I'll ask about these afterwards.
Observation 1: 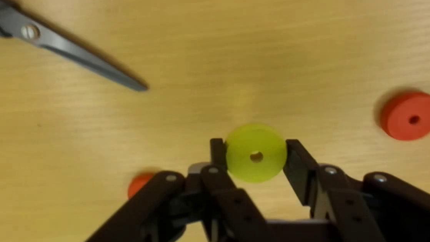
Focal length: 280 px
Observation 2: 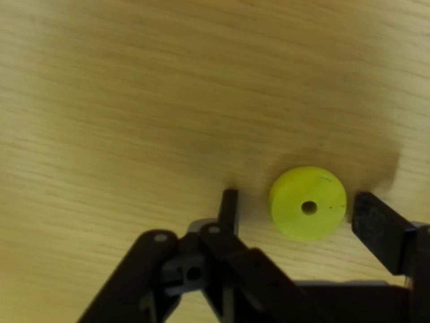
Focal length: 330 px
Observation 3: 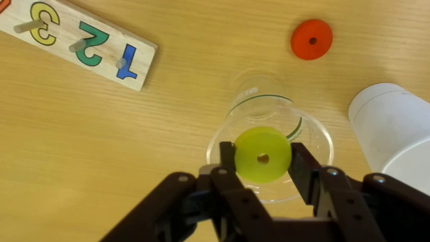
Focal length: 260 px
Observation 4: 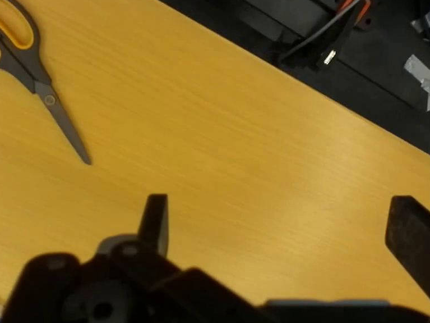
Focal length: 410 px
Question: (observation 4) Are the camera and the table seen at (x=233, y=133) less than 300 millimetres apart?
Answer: no

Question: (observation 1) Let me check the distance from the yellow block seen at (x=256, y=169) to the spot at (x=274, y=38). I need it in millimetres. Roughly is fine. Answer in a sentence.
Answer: I'd say 87 millimetres.

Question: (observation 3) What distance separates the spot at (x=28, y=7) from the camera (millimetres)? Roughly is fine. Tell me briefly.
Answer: Estimated at 246 millimetres.

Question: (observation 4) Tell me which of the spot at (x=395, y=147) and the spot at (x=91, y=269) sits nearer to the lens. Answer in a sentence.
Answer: The spot at (x=91, y=269) sits closer.

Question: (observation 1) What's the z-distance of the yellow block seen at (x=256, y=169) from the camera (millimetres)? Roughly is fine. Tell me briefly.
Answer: Roughly 171 millimetres.

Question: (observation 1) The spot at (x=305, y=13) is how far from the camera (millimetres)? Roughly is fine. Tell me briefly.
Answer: Somewhere near 181 millimetres.

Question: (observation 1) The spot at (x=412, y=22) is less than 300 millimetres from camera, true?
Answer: yes

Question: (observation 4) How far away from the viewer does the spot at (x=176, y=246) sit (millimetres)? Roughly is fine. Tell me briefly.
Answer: Somewhere near 504 millimetres.

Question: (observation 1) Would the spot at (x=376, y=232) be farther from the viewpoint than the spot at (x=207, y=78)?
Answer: no

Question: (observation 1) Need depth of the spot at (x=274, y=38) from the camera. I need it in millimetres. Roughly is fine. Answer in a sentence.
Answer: It's about 188 millimetres away.

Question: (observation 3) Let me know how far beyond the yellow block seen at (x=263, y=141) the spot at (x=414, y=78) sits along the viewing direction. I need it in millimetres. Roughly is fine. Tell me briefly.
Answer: by 107 millimetres

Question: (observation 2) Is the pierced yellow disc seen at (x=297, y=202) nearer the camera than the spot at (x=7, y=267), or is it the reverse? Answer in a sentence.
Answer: It's the pierced yellow disc seen at (x=297, y=202).

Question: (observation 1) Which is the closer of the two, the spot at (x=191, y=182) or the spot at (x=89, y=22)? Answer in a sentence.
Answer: It looks like the spot at (x=191, y=182) is nearer.

